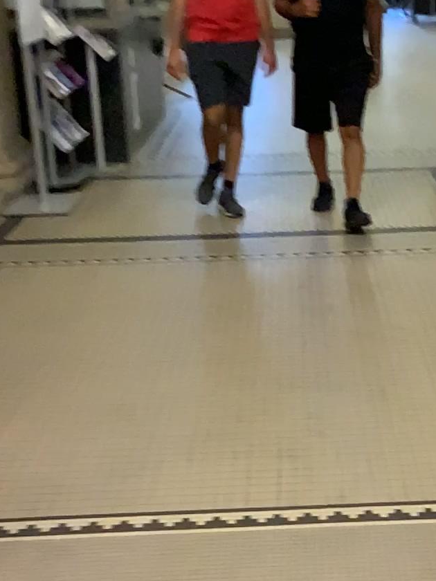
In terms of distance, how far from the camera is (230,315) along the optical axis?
4.49m

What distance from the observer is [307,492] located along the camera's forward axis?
9.94 feet

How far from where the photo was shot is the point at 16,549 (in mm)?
2843

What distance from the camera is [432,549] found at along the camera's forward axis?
2.69 m

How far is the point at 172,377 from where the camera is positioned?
153 inches

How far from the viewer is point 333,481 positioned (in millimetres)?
3078
